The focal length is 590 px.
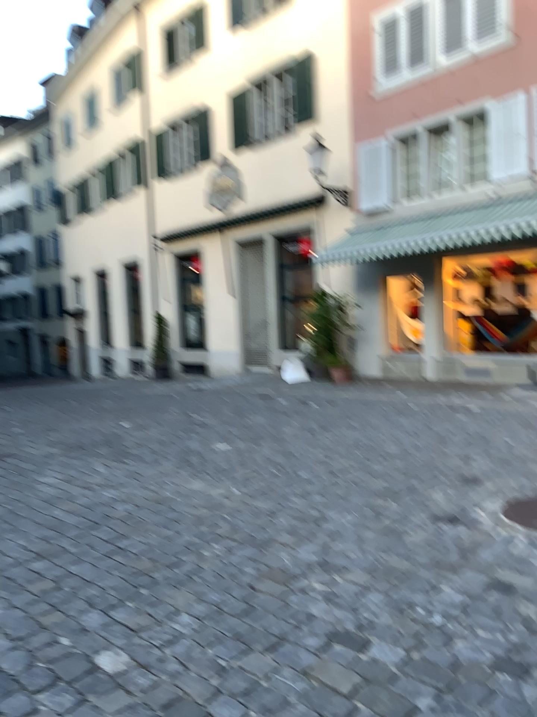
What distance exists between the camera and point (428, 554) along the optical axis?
3.20 metres

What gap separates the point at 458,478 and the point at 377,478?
0.61 m

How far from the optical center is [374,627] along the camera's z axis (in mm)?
2451

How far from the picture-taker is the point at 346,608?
103 inches

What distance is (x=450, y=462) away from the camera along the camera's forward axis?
495cm

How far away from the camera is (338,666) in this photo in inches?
85.8

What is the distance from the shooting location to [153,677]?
7.02 feet

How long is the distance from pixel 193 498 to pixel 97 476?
1.06 metres

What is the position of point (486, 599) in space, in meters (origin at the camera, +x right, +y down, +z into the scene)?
(1.00, 1.13, 2.70)

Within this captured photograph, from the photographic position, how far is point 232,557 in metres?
3.19

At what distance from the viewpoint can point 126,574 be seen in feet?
9.80

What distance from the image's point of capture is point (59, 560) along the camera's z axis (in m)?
3.18

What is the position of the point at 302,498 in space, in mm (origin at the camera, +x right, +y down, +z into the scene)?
(248, 1052, 4234)

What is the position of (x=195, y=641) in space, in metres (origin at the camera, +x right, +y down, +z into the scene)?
(-0.28, 1.15, 2.36)

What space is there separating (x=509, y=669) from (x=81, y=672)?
156 cm
